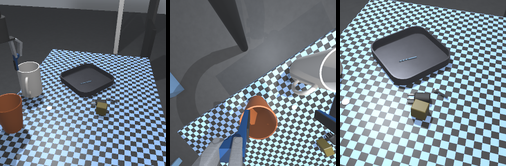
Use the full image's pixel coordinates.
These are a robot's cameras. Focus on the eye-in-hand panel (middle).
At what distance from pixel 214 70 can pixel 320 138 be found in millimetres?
1011

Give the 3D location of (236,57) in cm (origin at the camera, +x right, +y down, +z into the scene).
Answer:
(-19.5, -29.5, 85.7)

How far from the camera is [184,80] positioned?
0.92 metres

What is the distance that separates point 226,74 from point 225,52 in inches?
9.95

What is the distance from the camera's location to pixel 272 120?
0.596 ft

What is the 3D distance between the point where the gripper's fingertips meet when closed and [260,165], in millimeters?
365

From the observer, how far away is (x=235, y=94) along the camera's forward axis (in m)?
0.26

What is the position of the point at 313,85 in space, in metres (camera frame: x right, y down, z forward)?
(0.125, 0.005, 0.150)

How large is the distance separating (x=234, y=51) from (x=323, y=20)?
1.00 meters

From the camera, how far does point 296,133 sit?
0.28 meters

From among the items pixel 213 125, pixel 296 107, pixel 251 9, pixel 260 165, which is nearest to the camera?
pixel 296 107

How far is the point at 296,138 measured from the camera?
280 millimetres

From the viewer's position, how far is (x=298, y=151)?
29.0 cm

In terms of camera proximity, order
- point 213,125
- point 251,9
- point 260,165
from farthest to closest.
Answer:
point 251,9 > point 260,165 > point 213,125

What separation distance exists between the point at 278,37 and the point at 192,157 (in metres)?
2.06

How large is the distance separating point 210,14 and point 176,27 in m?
0.42

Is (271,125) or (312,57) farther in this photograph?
(271,125)

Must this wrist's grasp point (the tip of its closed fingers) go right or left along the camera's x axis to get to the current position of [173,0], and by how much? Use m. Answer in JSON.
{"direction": "left", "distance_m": 0.868}

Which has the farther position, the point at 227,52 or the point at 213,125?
the point at 227,52

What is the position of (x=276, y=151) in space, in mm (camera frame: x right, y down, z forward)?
(93, 272, 292)

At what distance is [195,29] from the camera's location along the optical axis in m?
0.81

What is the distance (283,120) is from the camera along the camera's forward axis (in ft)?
0.88

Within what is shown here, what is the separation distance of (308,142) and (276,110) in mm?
185

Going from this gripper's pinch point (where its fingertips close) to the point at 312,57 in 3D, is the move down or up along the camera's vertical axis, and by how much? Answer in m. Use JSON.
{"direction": "up", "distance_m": 0.095}

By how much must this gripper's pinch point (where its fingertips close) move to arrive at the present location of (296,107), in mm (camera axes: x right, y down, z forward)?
(111, 44, 158)

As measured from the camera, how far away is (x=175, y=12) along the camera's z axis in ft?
2.59
